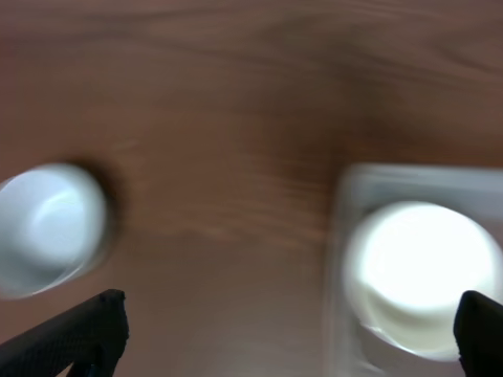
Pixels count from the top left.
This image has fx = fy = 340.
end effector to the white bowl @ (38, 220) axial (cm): 24.3
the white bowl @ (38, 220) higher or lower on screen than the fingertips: higher
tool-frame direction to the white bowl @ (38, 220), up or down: down
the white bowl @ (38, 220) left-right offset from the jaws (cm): 27.1 left
